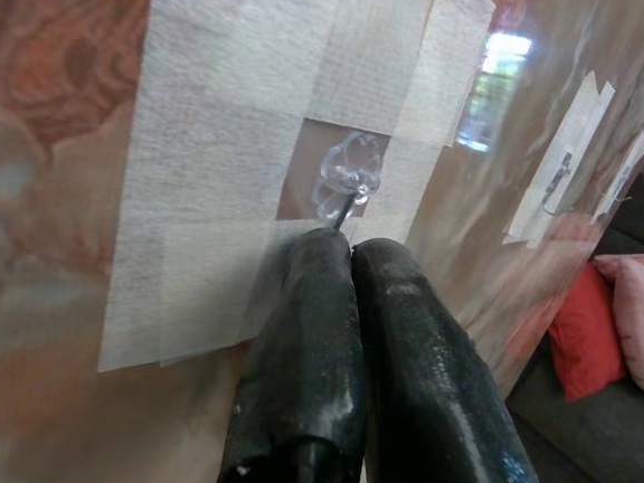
**I need the actual distance from the spot at x=488, y=180 to the spot at x=590, y=31, not the on-screen one. Reply in plain English.**
My estimate is 8.2 cm.

**Please report the distance between the lens and the spot at x=341, y=68. Reply in plain English.**
Depth: 9.2 cm.

**The spot at x=361, y=225 and the spot at x=351, y=154: distance? Reply in plain English.**
They're about 2.4 cm apart.

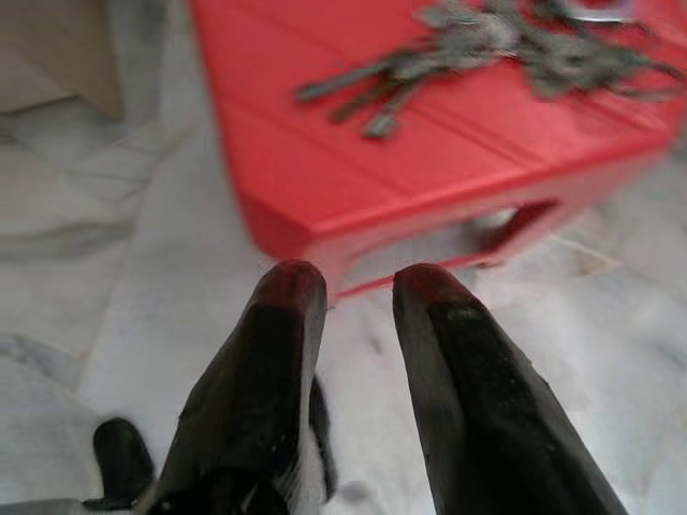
**I need the actual distance from the spot at x=671, y=335 to the keys at x=472, y=47, not the on-screen one. Reply in plain English.**
My estimate is 64.9 cm.

**Please report the distance between the lens and the keys at x=472, y=47. Reply in plain English.**
Depth: 22.1 cm.

**The spot at x=351, y=444 and the spot at x=514, y=298: distance? Reply in plain English.**
They're about 33.0 cm apart.

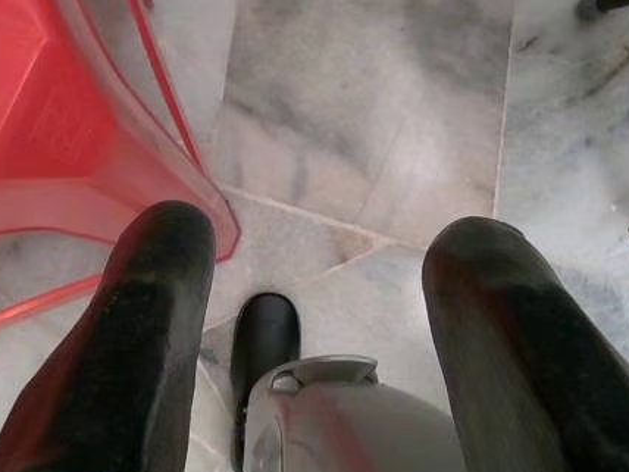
**I need the actual distance from the spot at x=231, y=380 to the red stool at x=24, y=152, not the on-screen one. Reply in plain English.**
My estimate is 47.2 cm.

**Please report the distance between the lens and the marble floor at x=390, y=47. Reply in plain English.**
Depth: 68.6 cm.

**The spot at x=512, y=360 and the marble floor at x=390, y=47: distance? Reply in plain English.**
They're about 65.9 cm apart.

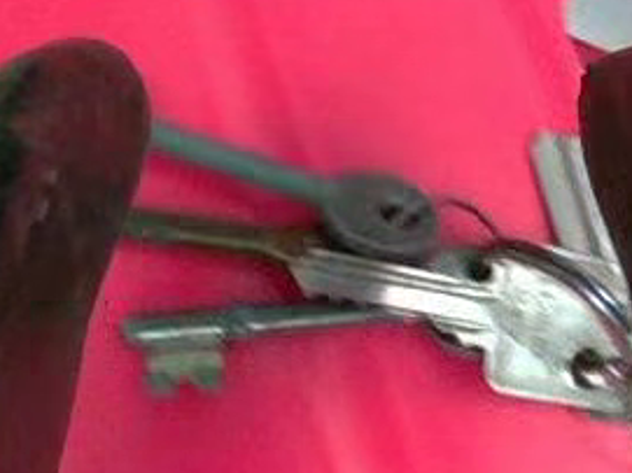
**I need the actual distance from the keys at x=383, y=273 to the spot at x=453, y=71, not the on-screen one. Reply in plain English.**
My estimate is 4.0 cm.

**Please report the distance between the lens and the spot at x=469, y=434. Reply in plain English.**
Depth: 13.3 cm.

**The spot at x=346, y=390 and the spot at x=269, y=119: distance? Reply in plain English.**
They're about 4.2 cm apart.

